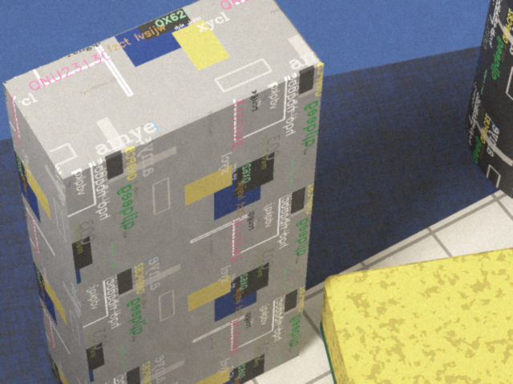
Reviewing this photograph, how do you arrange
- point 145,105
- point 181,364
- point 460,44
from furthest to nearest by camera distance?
point 460,44 → point 181,364 → point 145,105

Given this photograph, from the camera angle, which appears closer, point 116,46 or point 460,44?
point 116,46

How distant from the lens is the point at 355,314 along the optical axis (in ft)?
1.989

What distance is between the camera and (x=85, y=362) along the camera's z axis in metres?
0.555

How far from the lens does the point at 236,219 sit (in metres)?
0.532

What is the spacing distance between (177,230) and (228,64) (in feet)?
0.199

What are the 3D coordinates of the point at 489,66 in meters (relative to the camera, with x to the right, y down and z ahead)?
(0.091, -0.049, 0.641)

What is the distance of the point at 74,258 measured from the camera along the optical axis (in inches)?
19.61

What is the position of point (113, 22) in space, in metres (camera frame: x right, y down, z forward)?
(-0.151, -0.179, 1.725)

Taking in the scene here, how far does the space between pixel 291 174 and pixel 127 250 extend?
0.196 feet

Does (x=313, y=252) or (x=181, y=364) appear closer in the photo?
(x=181, y=364)

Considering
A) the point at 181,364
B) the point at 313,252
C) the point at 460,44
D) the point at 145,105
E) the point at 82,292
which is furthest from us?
the point at 460,44

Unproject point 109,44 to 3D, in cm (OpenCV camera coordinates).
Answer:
(-4.4, -4.4, 49.1)

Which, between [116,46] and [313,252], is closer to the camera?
[116,46]

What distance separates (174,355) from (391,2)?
1208 mm

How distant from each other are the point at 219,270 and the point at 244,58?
0.092m

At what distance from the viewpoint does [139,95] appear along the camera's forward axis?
1.576ft

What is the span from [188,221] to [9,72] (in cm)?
119.7

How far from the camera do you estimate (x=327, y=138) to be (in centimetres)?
69.8

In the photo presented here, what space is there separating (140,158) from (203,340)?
126 mm

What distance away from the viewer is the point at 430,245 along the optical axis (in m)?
0.667

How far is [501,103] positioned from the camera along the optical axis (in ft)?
2.102

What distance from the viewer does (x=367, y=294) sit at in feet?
2.006
